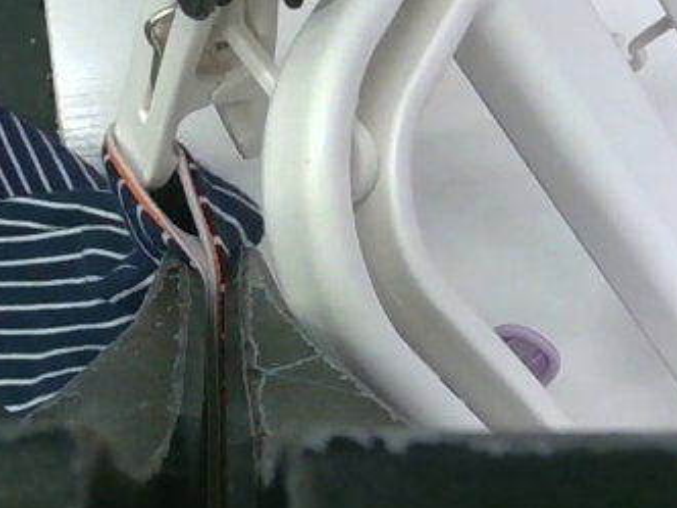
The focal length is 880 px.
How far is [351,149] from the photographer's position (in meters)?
0.11

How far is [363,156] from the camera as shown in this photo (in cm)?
11.5

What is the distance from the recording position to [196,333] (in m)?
0.10

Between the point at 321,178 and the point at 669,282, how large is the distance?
8.3 cm

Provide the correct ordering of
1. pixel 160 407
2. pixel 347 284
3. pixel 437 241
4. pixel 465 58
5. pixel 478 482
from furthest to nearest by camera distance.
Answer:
pixel 437 241 → pixel 465 58 → pixel 347 284 → pixel 160 407 → pixel 478 482

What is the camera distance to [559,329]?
337 millimetres

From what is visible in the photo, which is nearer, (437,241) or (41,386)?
(41,386)

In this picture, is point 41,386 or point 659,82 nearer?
point 41,386

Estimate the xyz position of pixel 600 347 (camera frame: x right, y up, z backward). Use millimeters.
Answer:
(93, -33, -339)

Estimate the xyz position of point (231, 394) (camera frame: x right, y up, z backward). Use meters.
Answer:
(-0.011, -0.014, -0.089)

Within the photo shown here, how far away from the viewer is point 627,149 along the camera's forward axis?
0.15 metres

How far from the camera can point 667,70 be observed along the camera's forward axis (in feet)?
1.18

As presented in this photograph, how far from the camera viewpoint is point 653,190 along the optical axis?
158mm

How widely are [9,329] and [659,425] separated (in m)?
0.23

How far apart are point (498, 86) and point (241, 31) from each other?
0.145ft

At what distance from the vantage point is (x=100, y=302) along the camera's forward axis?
0.919 feet

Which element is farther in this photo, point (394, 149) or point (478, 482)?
point (394, 149)

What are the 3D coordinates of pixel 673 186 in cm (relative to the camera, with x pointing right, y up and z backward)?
(5.8, 1.2, -16.2)

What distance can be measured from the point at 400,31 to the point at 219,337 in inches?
1.91

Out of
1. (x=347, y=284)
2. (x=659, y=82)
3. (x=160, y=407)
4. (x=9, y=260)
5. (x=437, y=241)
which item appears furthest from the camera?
(x=659, y=82)

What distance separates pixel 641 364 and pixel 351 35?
0.26 meters

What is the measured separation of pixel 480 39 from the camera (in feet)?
0.43

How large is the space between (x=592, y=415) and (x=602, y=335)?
0.03 m
